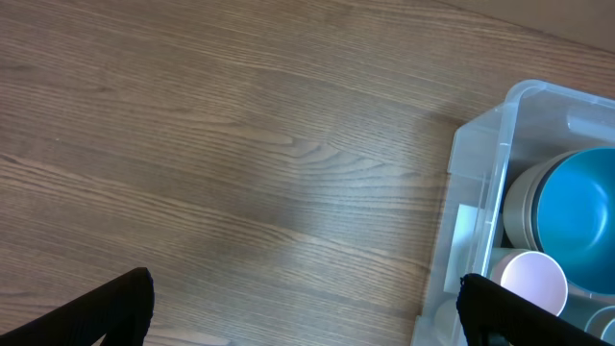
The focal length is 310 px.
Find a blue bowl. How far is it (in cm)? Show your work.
Pixel: (573, 220)
Opposite edges: (573, 155), (573, 283)
Span in pixels = 283 - 155 = 128 px
Physical span ~ 16.0 cm
Distance = focal length * physical span / span in pixels = 310 * 16.0 / 128 = 38.8 cm
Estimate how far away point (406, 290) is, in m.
0.434
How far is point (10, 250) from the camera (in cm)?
40.4
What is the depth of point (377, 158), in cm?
44.1
